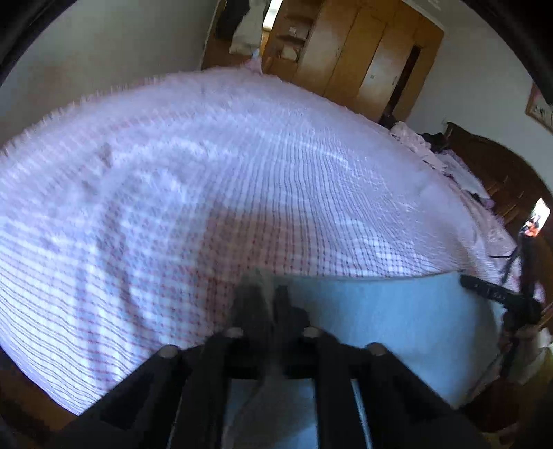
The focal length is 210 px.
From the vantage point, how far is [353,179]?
26.9cm

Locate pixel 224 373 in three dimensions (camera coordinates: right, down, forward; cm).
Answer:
(-1.4, 4.6, 6.0)

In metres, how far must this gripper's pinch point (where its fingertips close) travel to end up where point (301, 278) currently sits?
0.023

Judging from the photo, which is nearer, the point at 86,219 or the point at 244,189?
the point at 86,219

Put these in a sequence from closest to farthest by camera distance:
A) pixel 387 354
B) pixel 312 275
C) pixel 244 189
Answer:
pixel 387 354 → pixel 312 275 → pixel 244 189

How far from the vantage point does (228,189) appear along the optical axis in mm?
165

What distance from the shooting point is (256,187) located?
0.587 ft

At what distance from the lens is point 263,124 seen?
0.294m

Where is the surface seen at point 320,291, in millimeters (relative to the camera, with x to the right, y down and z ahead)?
(33, 34, 126)

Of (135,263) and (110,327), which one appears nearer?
(110,327)

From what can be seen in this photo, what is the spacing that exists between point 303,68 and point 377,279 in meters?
2.669

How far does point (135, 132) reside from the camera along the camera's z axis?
0.185m

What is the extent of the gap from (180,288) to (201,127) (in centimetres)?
20.7

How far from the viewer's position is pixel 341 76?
184.6 centimetres

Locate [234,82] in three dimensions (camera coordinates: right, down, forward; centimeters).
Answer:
(-10.7, -49.4, 54.4)

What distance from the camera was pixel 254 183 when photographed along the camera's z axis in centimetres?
18.2

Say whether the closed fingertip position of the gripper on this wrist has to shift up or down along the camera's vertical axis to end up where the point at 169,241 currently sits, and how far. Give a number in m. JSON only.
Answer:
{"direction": "up", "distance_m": 0.032}

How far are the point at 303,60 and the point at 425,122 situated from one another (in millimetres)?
1610

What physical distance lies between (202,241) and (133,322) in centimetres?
6.6

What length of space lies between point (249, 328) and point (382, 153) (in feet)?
1.811

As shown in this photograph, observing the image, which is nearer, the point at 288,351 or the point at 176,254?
the point at 288,351

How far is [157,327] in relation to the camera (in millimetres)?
98

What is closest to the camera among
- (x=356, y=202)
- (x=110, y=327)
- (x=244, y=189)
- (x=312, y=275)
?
(x=110, y=327)

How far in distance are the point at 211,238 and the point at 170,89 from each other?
1.319ft

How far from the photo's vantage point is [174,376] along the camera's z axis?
0.186 ft

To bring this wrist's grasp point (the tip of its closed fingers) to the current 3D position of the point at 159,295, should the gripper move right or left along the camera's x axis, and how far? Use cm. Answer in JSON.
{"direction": "left", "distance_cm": 6.1}

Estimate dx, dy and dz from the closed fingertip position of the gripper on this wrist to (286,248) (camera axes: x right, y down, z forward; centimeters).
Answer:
(1.3, -2.7, 1.2)
